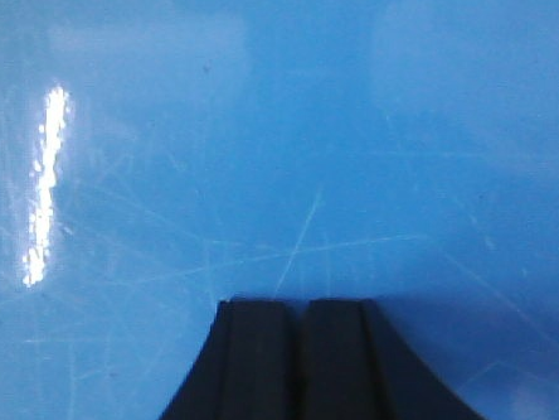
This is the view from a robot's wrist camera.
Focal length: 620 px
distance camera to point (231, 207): 11.2 centimeters.
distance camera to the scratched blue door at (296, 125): 10.8 centimeters.
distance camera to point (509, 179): 10.8 centimeters.
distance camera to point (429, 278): 11.2 centimeters.
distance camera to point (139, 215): 11.4 centimeters.
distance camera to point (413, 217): 11.0 centimeters.
